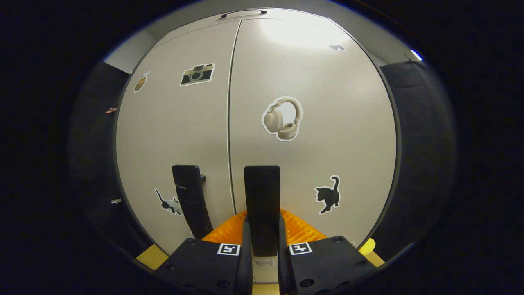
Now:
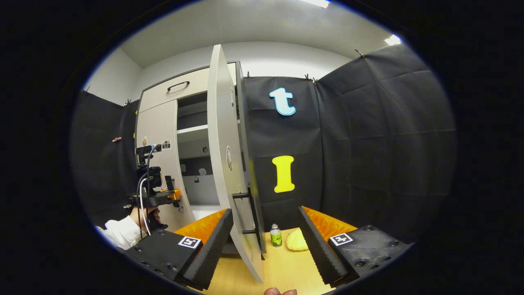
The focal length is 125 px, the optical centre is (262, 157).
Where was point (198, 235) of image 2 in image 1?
on the gripper
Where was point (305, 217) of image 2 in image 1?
on the gripper
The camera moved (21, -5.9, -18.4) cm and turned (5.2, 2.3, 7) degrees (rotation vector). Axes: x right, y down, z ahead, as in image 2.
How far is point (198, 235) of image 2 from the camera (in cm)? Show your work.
Match in image 1: it moves with the camera, so can't triangulate
Depth ≈ 7.1 cm
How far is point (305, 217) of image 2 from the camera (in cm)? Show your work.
Match in image 1: it moves with the camera, so can't triangulate
Depth ≈ 10.9 cm
